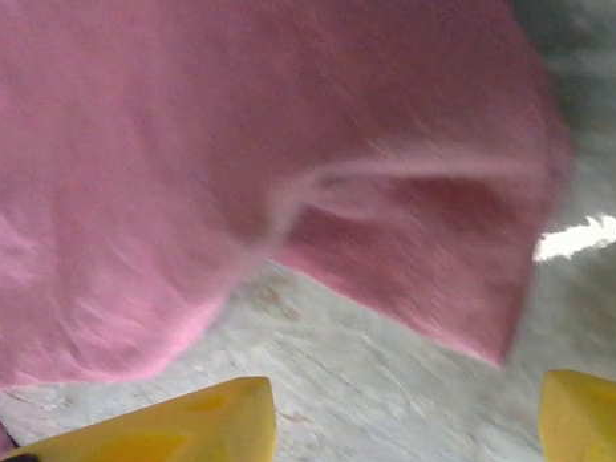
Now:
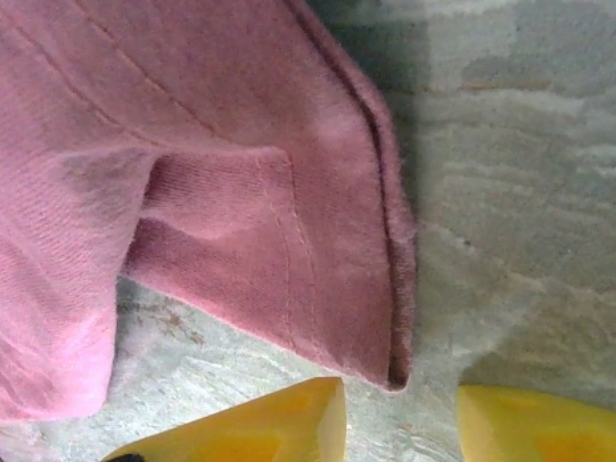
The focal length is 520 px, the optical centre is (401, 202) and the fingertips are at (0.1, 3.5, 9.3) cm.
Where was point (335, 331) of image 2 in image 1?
[456, 313]
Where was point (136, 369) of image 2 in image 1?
[209, 341]
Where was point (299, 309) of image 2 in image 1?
[427, 296]
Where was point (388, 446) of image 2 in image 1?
[465, 421]
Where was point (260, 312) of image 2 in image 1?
[385, 293]
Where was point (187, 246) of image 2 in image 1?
[325, 227]
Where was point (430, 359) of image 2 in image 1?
[531, 342]
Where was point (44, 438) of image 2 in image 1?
[68, 405]
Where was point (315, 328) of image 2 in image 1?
[439, 312]
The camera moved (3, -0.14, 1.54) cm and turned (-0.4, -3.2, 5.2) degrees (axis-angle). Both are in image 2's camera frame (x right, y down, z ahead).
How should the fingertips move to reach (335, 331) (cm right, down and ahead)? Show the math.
Same point in image 1: (456, 313)
Lens distortion: small
Without the rotation = (456, 313) rotated by (0.4, 3.2, -5.2) degrees = (495, 303)
Parallax in x = 495 − 335 = 160 px
Pixels from centre = 495 − 401 = 94 px
Depth = (focal length × move right − pixels from centre × move ahead) / parallax = (520 × 3 − 94 × 1.54) / 160 = (1560 − 144.76) / 160 = 1415.24 / 160 = 8.8 cm
Right of the camera = (x − centre x) × depth / focal length = (335 − 401) × 8.8 / 520 = -1.1 cm
Down from the camera = (y − centre y) × depth / focal length = (331 − 202) × 8.8 / 520 = 2.2 cm
Offset = (right, down, depth) − fingertips = (-1.1, 2.2, 8.8) − (0.1, 3.5, 9.3) = (-1.2, -1.3, -0.5) cm
Would closing now pinch that exact spot? maybe
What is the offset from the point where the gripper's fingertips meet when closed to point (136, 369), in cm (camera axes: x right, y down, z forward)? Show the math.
Same point in image 1: (209, 341)
Lens distortion: small
Without the rotation = (209, 341) rotated by (0.4, 3.2, -5.2) degrees = (255, 350)
Parallax in x = 255 − 136 = 119 px
Pixels from centre = 255 − 401 = -146 px
Depth = (focal length × move right − pixels from centre × move ahead) / parallax = (520 × 3 − (-146) × 1.54) / 119 = (1560 − (-224.84)) / 119 = 1784.84 / 119 = 15.0 cm
Right of the camera = (x − centre x) × depth / focal length = (136 − 401) × 15.0 / 520 = -7.6 cm
Down from the camera = (y − centre y) × depth / focal length = (369 − 202) × 15.0 / 520 = 4.8 cm
Offset = (right, down, depth) − fingertips = (-7.6, 4.8, 15.0) − (0.1, 3.5, 9.3) = (-7.7, 1.3, 5.7) cm
Would closing now pinch that exact spot? no
